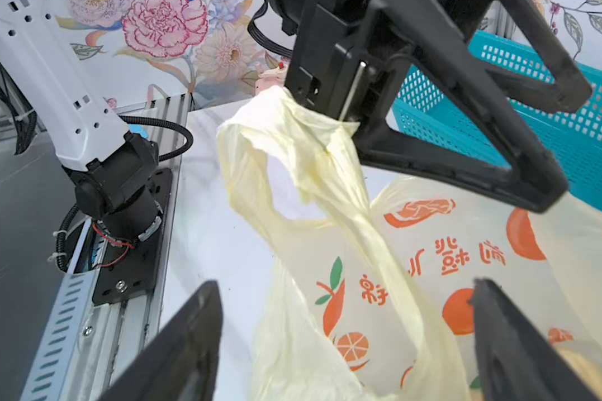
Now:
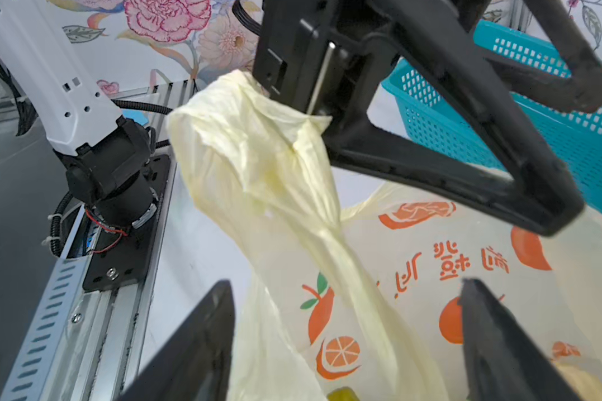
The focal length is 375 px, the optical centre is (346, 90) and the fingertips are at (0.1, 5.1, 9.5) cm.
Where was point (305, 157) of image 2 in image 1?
[338, 157]
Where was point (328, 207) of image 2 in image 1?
[360, 197]
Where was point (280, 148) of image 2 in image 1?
[317, 150]
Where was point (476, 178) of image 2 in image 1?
[480, 169]
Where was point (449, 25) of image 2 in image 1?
[457, 46]
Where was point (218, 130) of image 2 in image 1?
[268, 136]
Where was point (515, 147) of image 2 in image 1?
[512, 142]
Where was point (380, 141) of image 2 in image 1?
[399, 142]
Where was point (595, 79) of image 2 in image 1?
[574, 83]
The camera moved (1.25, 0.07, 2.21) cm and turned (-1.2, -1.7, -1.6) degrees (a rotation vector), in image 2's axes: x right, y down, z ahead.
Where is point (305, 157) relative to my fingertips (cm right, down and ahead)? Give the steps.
In image 1: (338, 157)
Lens distortion: small
Without the rotation = (338, 157) rotated by (1.2, 1.7, 1.6) degrees = (347, 149)
Disparity in x = 347 − 305 = 42 px
Pixels from centre = 347 − 346 = 1 px
Depth = (focal length × move right − pixels from centre × move ahead) ÷ disparity = (375 × 1.25 − 1 × 2.21) ÷ 42 = (468.75 − 2.21) ÷ 42 = 466.54 ÷ 42 = 11.1 cm
Right of the camera = (x − centre x) × depth ÷ focal length = (305 − 346) × 11.1 ÷ 375 = -1.2 cm
Down from the camera = (y − centre y) × depth ÷ focal length = (157 − 90) × 11.1 ÷ 375 = 2.0 cm
From the fingertips = (right, down, depth) − fingertips = (-1.2, 2.0, 11.1) − (0.1, 5.1, 9.5) = (-1.3, -3.1, 1.6) cm
If I closed now, would that point be between the fingertips? no
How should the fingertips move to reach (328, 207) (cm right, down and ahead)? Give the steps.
In image 1: (360, 197)
Lens distortion: small
Without the rotation = (360, 197) rotated by (1.2, 1.7, 1.6) degrees = (368, 189)
Disparity in x = 368 − 328 = 40 px
Pixels from centre = 368 − 346 = 22 px
Depth = (focal length × move right − pixels from centre × move ahead) ÷ disparity = (375 × 1.25 − 22 × 2.21) ÷ 40 = (468.75 − 48.62) ÷ 40 = 420.13 ÷ 40 = 10.5 cm
Right of the camera ≈ -0.5 cm
Down from the camera ≈ 3.1 cm
From the fingertips = (right, down, depth) − fingertips = (-0.5, 3.1, 10.5) − (0.1, 5.1, 9.5) = (-0.6, -2.0, 1.0) cm
If I closed now, would that point be between the fingertips? no
